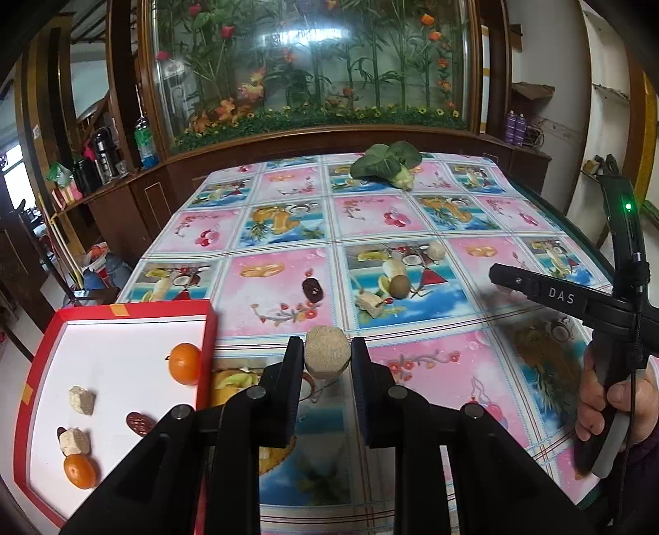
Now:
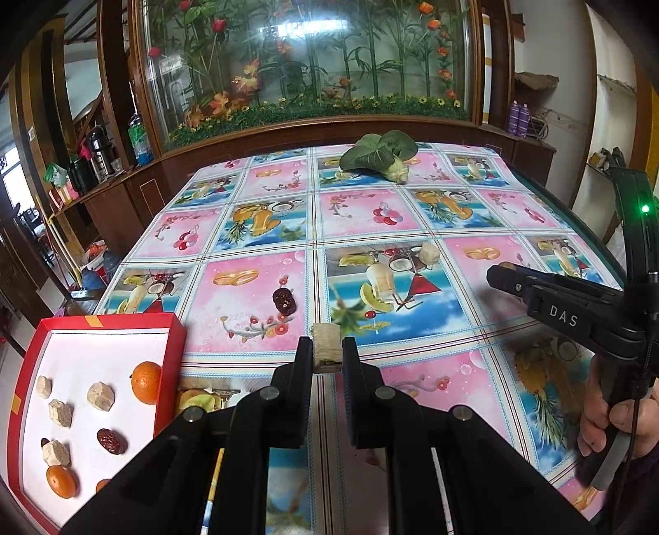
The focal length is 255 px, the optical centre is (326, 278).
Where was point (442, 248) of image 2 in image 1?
[447, 247]
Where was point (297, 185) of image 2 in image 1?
[311, 190]
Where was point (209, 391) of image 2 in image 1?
[245, 370]
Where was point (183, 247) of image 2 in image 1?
[206, 244]
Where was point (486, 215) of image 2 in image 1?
[484, 218]
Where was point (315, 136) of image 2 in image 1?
[318, 144]
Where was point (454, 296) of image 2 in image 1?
[459, 287]
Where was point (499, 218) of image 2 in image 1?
[496, 221]
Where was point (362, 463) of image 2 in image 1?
hidden
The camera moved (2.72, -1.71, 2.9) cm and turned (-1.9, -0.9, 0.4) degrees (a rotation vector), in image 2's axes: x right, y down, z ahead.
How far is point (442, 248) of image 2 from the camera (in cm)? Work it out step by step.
Same point in image 1: (447, 247)
Lens distortion: too large to triangulate
Depth by eye ≈ 26.6 cm
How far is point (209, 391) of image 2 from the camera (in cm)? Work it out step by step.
Same point in image 1: (245, 370)
Lens distortion: too large to triangulate
Depth by eye ≈ 16.8 cm
